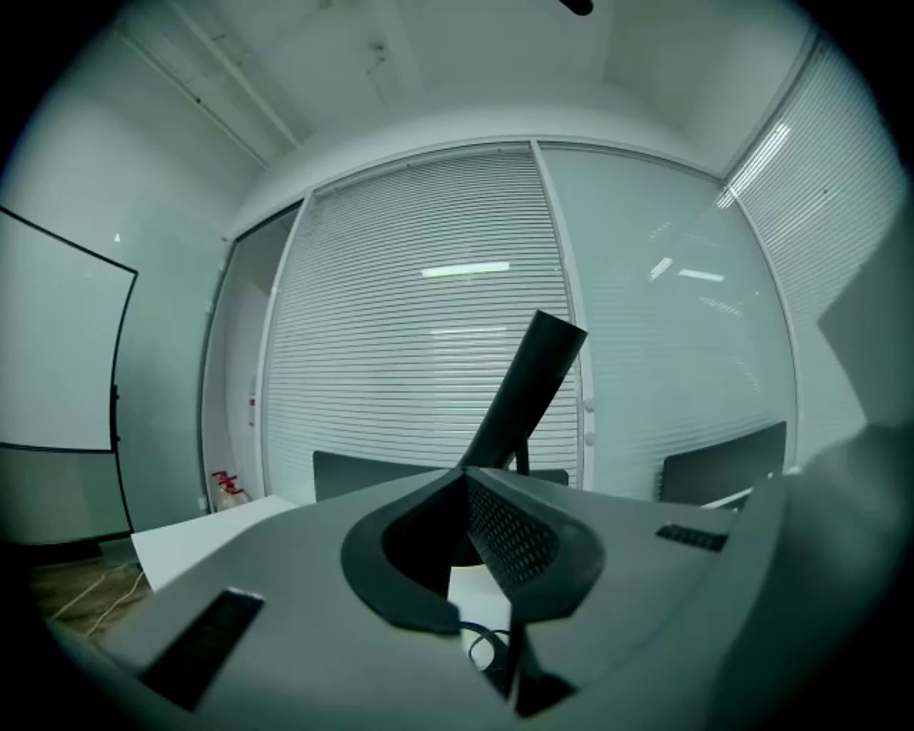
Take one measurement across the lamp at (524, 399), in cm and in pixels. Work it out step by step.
Actual span ≈ 4.2 cm
Endpoints: (500, 387), (546, 410)
Span in pixels = √((546 − 500)² + (410 − 387)²) = 51 px
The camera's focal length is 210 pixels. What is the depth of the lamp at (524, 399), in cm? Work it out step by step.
Distance = focal length × actual span / span in pixels = 210 × 4.2 / 51 = 17.3 cm
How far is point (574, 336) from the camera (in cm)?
14.5
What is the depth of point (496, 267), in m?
0.667
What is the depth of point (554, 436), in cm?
56.0
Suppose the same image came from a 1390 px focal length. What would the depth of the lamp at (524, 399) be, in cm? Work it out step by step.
Distance = focal length × actual span / span in pixels = 1390 × 4.2 / 51 = 114.5 cm
